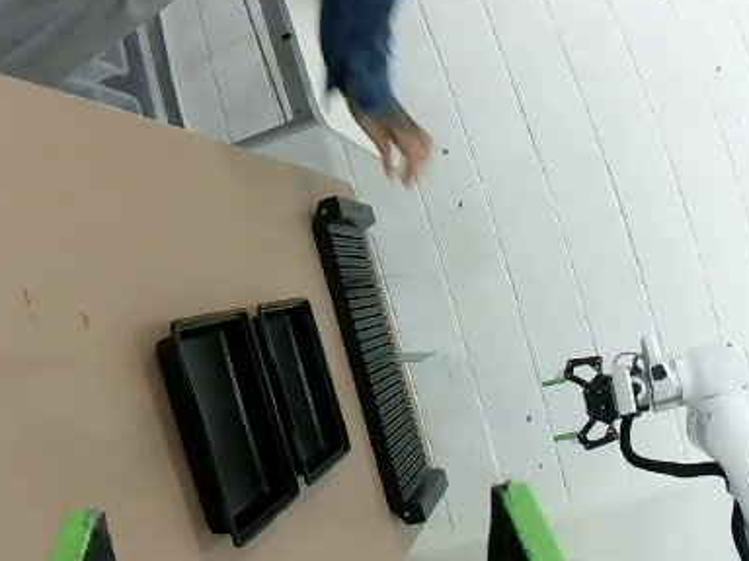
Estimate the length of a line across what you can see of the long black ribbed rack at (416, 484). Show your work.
True span ~ 48.1 cm
Edges: (335, 197), (424, 520)
Span in pixels = sqrt((424 - 335)**2 + (520 - 197)**2) = 335 px
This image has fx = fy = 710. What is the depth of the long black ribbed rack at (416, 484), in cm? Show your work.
Depth = focal length * true span / span in pixels = 710 * 48.1 / 335 = 101.9 cm
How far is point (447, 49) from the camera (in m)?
2.066
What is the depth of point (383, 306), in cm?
112.8
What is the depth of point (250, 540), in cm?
61.1
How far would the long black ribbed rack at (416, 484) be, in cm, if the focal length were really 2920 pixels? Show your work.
Depth = focal length * true span / span in pixels = 2920 * 48.1 / 335 = 419.3 cm
